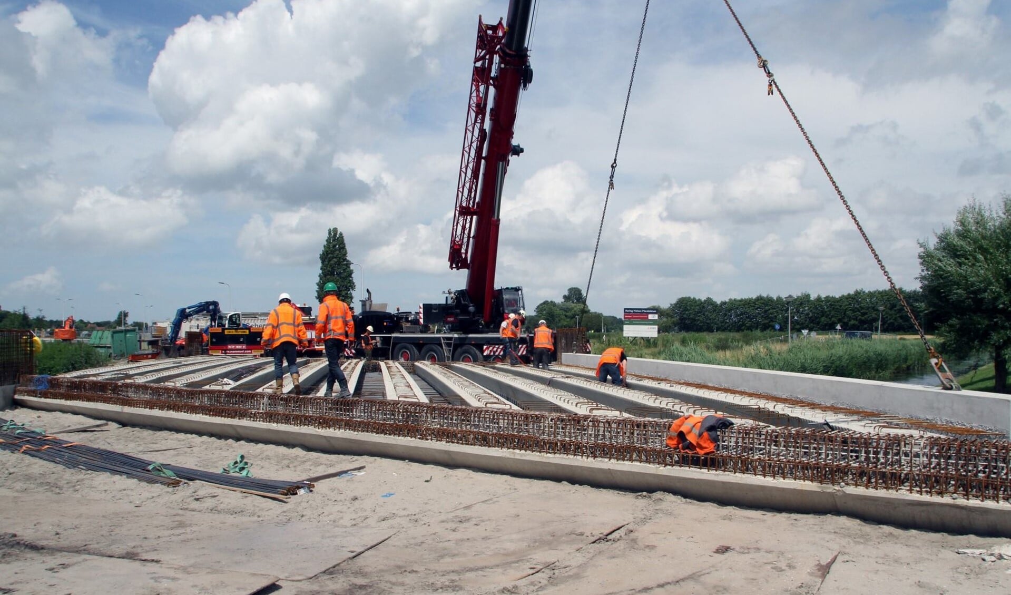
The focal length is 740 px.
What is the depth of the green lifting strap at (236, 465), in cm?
815.6
